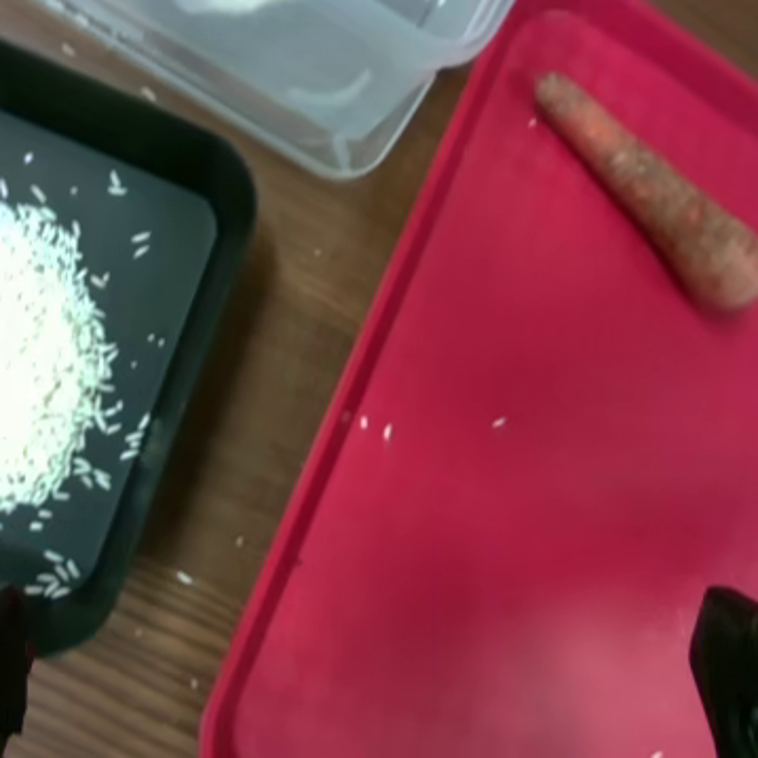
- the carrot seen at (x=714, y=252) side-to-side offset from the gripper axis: Right: 16 centimetres.
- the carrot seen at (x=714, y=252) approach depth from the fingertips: 24 centimetres.
